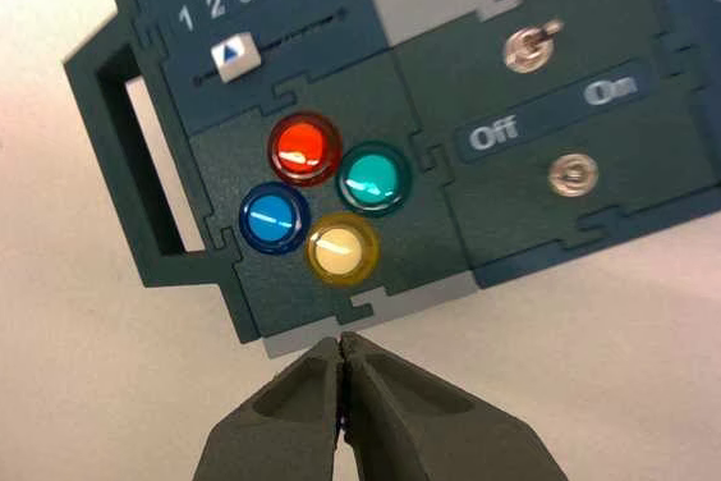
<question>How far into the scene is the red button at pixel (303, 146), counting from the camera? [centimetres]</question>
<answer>about 23.2 centimetres</answer>
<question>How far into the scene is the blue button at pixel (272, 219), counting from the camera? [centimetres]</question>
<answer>about 23.7 centimetres</answer>
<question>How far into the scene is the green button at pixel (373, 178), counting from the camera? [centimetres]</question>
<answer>about 22.7 centimetres</answer>
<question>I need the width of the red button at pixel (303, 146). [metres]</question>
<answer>about 0.032 metres</answer>
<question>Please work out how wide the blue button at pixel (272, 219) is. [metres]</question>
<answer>about 0.031 metres</answer>
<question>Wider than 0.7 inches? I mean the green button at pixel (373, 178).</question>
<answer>yes</answer>
